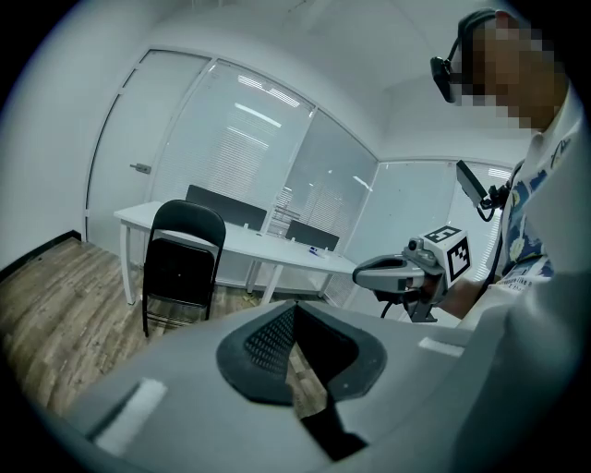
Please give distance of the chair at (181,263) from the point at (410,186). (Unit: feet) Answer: 7.8
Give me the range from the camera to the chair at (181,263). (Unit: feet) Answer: 2.2
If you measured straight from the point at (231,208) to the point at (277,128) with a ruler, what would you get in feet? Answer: 3.1
